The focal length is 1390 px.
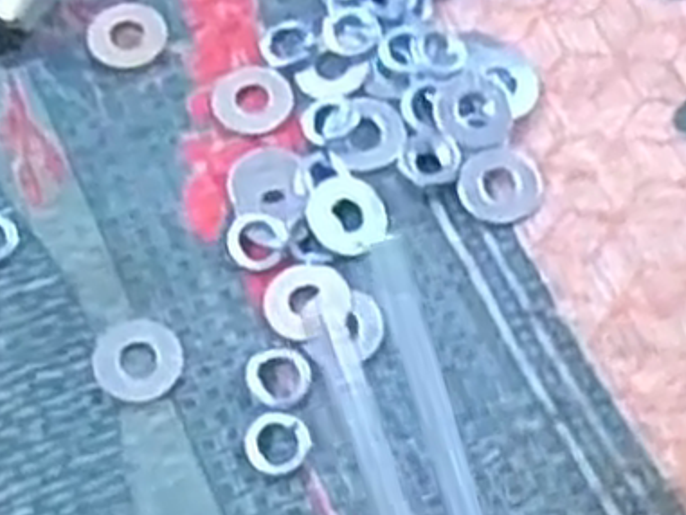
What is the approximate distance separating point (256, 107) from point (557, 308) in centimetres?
8.4

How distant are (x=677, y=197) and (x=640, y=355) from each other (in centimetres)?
4.0

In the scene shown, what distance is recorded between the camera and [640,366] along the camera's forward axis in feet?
0.985

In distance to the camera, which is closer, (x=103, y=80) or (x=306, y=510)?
(x=306, y=510)

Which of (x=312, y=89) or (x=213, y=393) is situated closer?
(x=213, y=393)

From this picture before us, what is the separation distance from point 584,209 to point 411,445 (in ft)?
0.226

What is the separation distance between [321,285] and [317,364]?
0.061 ft

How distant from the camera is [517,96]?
12.78 inches

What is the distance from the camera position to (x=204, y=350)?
0.301m

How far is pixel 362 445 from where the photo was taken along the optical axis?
29.3 centimetres

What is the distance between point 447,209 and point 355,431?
56mm

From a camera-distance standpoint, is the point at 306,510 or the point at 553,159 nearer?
the point at 306,510

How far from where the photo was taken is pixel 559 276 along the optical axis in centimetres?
31.0

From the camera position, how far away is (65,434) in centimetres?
29.4

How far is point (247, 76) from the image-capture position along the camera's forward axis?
329 millimetres

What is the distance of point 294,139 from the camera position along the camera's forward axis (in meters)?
0.323

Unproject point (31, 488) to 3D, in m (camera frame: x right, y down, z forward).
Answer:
(-0.064, 0.048, 0.288)

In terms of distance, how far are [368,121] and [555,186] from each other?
0.046 metres

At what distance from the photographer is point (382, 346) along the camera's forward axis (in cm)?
30.2

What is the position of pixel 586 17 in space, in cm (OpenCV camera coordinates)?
(5.9, -5.8, 33.8)

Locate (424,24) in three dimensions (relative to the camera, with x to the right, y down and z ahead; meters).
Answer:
(0.019, -0.055, 0.329)
